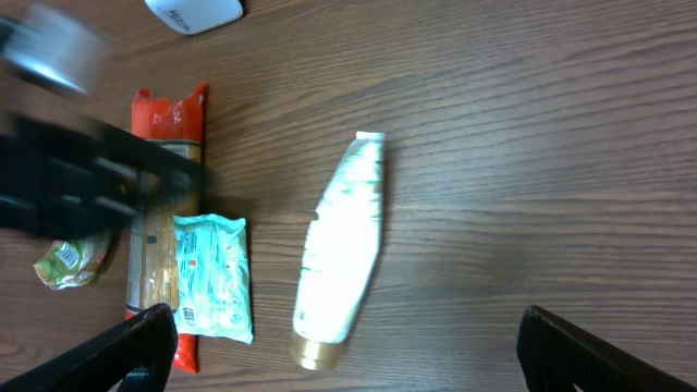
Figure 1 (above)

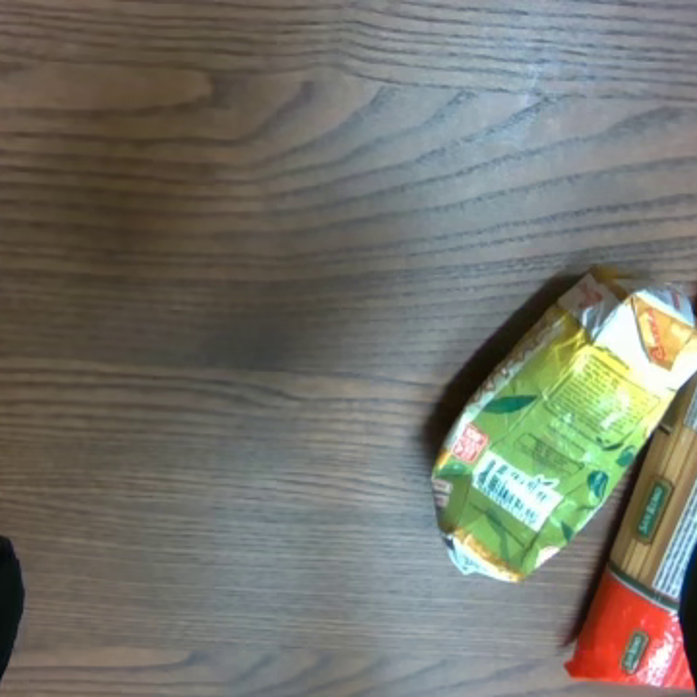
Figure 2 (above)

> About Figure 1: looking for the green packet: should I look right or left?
left
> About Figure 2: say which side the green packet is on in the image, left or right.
right
